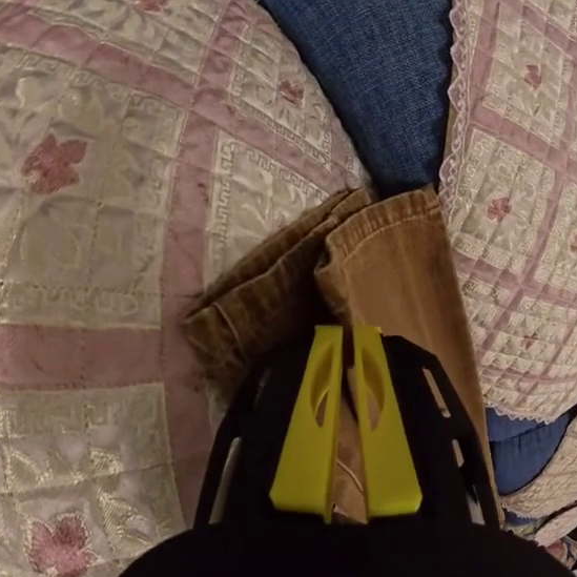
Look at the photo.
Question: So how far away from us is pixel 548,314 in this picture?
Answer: 50.7 cm.

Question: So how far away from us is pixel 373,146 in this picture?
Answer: 47.9 cm.

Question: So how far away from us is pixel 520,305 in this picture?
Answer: 50.9 cm.

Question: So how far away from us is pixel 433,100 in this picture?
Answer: 37.5 cm.

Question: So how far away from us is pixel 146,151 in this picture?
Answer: 23.3 cm.

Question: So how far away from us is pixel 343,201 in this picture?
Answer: 44.2 cm.

